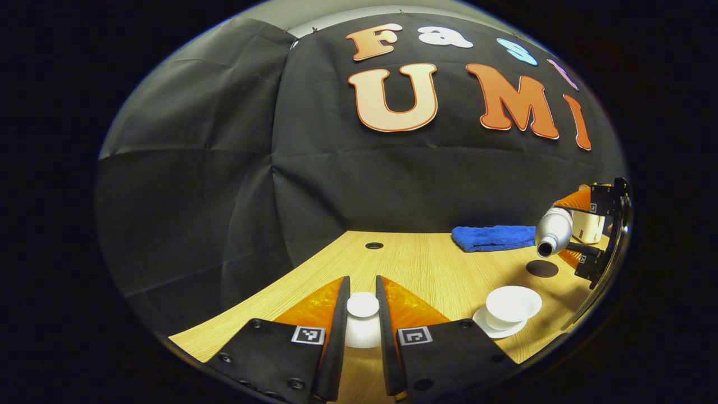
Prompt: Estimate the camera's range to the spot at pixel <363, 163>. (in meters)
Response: approx. 0.616 meters

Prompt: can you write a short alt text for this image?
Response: fisheye view of a gripper holding a white object over a wooden table, with big colorful letters on a black backdrop.

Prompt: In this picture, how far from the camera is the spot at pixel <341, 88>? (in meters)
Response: approx. 0.576 meters

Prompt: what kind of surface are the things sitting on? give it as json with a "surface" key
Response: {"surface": "light wood-look table"}

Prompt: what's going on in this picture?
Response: two grippers are each holding a whitish object near a table that has a white cup-like dish and a folded blue cloth on it.

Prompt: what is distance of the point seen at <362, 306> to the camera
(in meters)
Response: approx. 0.096 meters

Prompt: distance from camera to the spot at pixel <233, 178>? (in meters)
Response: approx. 0.462 meters

